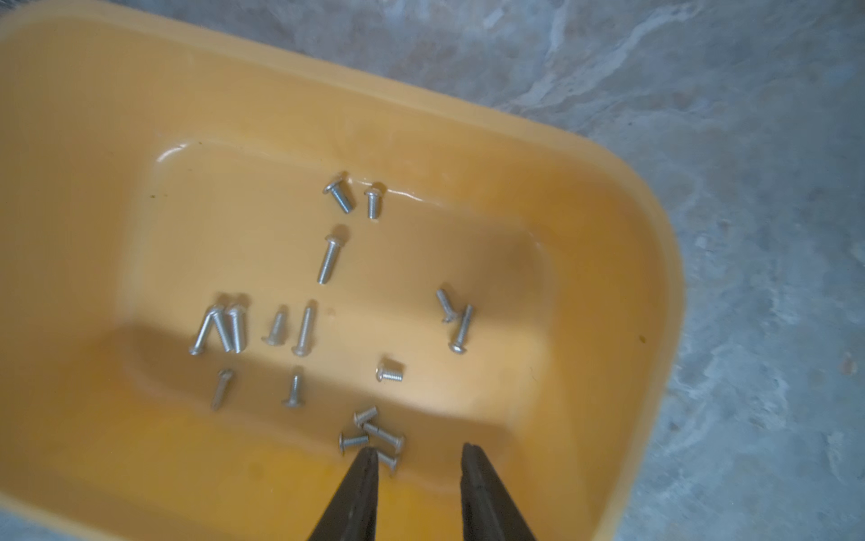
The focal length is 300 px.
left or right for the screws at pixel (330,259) left
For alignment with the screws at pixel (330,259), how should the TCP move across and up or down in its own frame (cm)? left: 4.8 cm / up: 2.9 cm
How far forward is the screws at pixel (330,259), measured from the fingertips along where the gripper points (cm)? 8.3 cm
